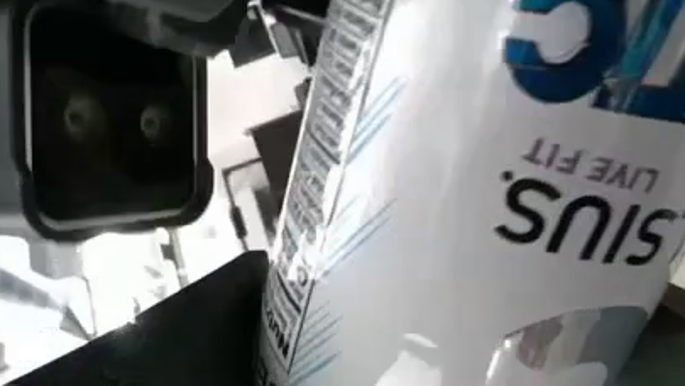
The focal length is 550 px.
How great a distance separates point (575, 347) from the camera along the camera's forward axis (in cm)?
6.9

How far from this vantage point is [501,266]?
6.4 cm

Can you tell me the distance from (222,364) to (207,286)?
0.51 inches

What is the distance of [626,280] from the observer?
0.067 metres

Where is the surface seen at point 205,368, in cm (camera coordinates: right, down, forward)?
(-1.9, 2.4, 7.8)

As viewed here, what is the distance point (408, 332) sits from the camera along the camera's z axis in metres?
0.069

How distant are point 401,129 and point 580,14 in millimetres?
22

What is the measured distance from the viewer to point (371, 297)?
70 millimetres

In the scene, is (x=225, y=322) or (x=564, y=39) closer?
(x=564, y=39)

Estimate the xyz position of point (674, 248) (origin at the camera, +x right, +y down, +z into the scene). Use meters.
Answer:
(0.042, 0.007, 0.066)

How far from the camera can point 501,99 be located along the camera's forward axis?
57 millimetres

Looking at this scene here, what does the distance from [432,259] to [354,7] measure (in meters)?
0.032

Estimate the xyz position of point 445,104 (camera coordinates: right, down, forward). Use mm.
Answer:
(11, -10, 60)

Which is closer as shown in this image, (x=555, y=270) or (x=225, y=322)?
(x=555, y=270)

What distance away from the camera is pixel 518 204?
0.201 feet

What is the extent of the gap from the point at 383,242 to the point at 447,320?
0.013 m

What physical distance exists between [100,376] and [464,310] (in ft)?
0.139

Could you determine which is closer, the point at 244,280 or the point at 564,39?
the point at 564,39

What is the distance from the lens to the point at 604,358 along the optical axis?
72 mm

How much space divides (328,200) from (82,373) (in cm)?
3.4

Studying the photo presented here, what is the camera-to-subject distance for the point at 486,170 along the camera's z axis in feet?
0.199
